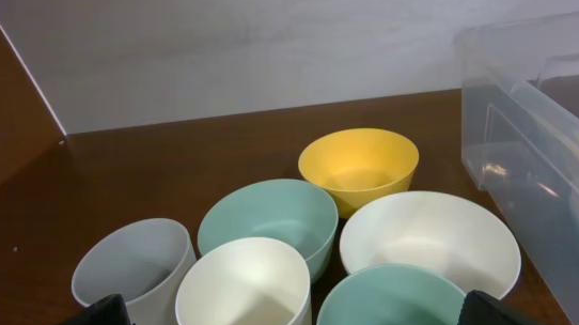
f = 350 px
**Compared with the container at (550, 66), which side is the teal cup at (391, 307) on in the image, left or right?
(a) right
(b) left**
b

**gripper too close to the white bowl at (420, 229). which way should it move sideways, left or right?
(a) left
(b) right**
a

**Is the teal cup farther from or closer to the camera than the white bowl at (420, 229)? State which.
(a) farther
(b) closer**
b

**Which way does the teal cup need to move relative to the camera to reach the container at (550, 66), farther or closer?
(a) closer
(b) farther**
b

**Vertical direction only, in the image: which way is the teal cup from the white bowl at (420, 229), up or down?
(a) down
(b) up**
a

